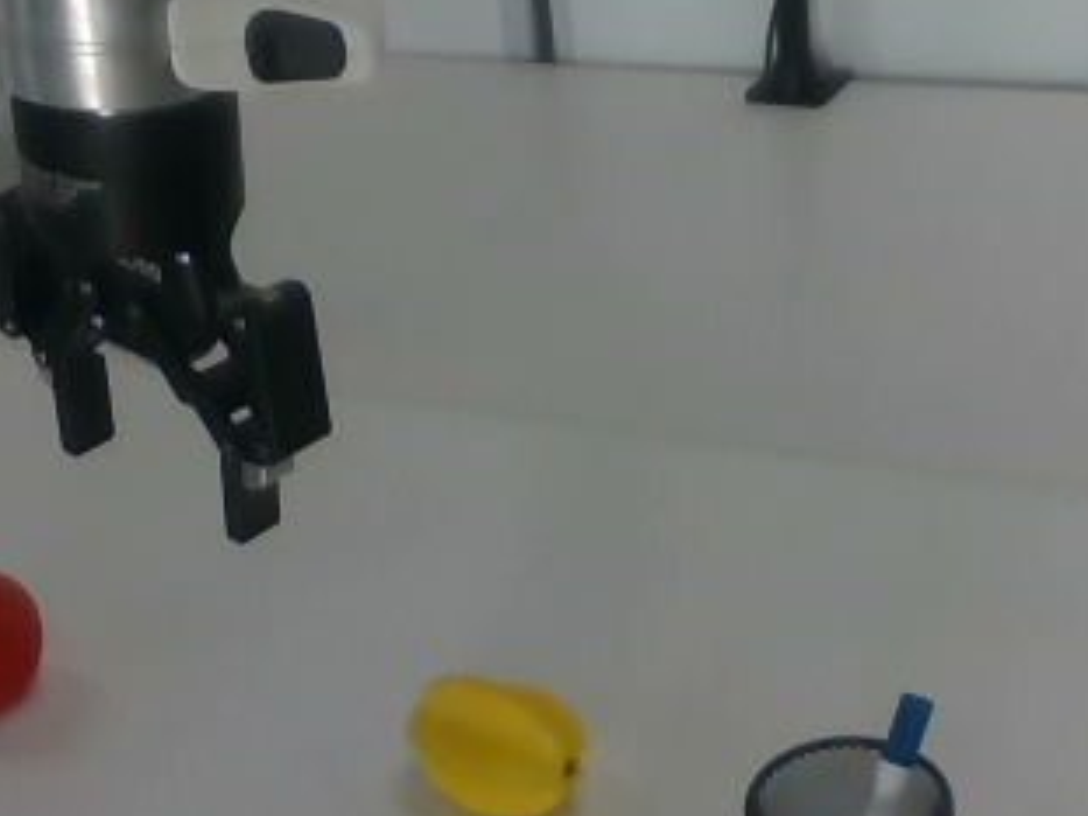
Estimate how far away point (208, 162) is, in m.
0.70
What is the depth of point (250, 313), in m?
0.71
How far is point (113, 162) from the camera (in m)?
0.69
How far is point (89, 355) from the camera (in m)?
0.81
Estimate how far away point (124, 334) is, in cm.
75.8
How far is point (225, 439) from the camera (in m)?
0.74
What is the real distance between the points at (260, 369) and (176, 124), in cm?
8.5
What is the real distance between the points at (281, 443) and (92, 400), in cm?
12.3
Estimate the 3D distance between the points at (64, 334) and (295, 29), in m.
0.16
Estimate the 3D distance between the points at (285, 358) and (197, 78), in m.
0.10
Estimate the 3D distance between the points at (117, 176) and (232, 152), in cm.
4.5
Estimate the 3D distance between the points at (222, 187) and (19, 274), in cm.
11.2
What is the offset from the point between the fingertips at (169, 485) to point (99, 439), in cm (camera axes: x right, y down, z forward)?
-3.1, -1.8, 2.5
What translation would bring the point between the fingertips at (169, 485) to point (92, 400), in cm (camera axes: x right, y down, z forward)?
-3.2, -3.3, 1.4
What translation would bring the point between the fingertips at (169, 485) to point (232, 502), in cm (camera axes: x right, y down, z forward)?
2.9, 0.7, -4.2
